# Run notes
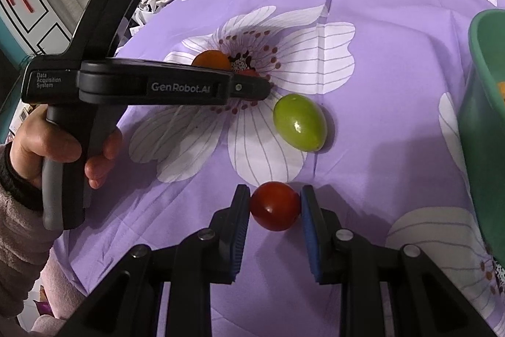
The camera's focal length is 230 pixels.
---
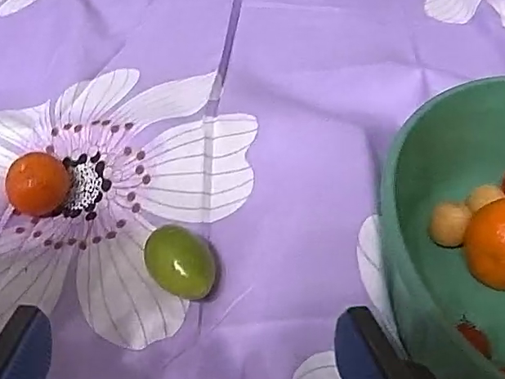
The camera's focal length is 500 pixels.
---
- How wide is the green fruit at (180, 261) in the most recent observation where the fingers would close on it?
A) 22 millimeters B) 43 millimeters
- B)
